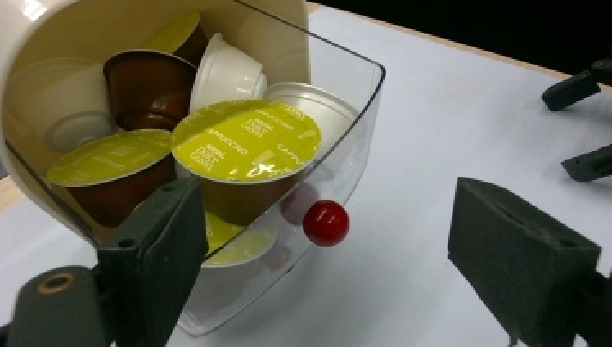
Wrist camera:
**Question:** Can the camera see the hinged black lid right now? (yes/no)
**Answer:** No.

**Question:** Determine the additional camera distance of the surface at (477, 342) over the surface at (208, 61). Tell me briefly.
**Answer:** 43 millimeters, approximately.

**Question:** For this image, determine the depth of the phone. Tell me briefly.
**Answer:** I don't see the phone anywhere in the frame.

**Question:** Point to a small red knob, then give the depth in mm.
**Answer:** (326, 223), 147 millimeters

**Question:** If I'm looking through this camera, how far away is the surface at (573, 308)? Tell me briefly.
**Answer:** Around 67 millimeters.

